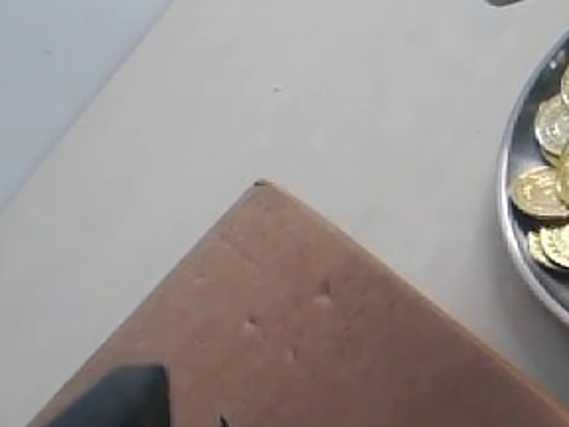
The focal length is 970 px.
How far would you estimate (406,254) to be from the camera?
429mm

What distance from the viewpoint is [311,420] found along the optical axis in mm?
272

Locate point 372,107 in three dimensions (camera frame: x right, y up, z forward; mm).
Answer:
(45, 54, 495)

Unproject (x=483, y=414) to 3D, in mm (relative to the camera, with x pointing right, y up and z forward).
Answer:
(50, -50, 241)

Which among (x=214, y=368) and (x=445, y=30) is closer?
(x=214, y=368)

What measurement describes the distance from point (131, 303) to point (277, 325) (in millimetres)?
238

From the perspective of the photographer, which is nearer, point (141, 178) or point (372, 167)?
point (372, 167)

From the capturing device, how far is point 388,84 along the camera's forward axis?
1.636 ft

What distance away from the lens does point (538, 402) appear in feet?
0.768

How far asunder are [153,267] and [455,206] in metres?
0.180

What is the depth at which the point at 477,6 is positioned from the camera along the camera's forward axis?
0.491m

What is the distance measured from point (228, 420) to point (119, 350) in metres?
0.061

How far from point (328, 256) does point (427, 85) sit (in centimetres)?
20.3

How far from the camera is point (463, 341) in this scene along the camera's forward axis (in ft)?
0.841

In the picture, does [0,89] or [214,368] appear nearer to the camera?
[214,368]

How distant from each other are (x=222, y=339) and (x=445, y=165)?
0.578ft

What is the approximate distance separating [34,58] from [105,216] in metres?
0.124

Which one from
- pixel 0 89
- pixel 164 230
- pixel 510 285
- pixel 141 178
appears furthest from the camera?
pixel 0 89

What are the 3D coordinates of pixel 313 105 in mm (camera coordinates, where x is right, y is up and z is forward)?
(15, 58, 525)

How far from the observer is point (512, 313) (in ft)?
1.246

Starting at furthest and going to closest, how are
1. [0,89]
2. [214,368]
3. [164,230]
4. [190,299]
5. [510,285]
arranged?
[0,89] > [164,230] > [510,285] > [190,299] > [214,368]

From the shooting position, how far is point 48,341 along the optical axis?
54.7 centimetres

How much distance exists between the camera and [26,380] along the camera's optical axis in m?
0.539
